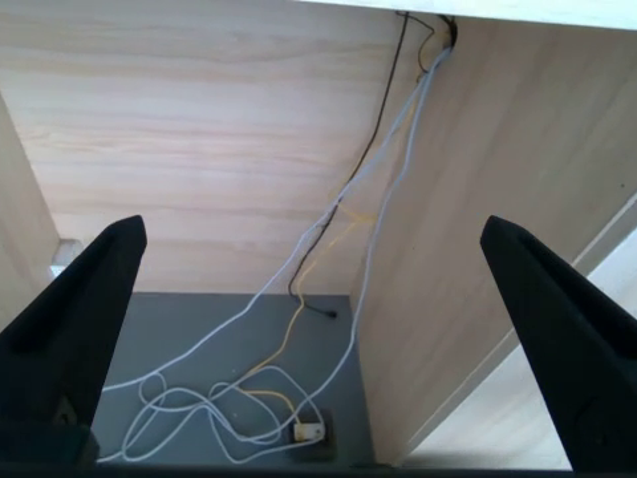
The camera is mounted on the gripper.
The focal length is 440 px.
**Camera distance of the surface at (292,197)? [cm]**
94.5 centimeters

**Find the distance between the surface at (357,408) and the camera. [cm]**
101.4 centimeters

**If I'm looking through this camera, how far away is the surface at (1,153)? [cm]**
73.6 centimeters

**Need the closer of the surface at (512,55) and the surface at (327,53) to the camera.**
The surface at (512,55)

